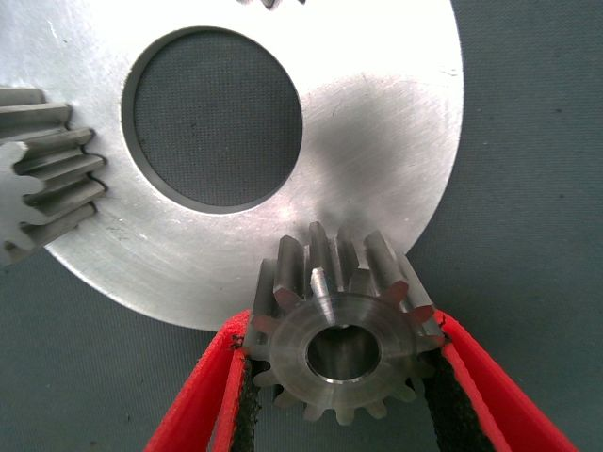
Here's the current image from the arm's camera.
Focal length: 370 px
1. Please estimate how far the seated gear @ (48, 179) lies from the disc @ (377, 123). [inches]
3.1 in
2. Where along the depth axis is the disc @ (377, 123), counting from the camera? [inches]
3.8 in
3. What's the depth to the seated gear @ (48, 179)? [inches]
3.2 in
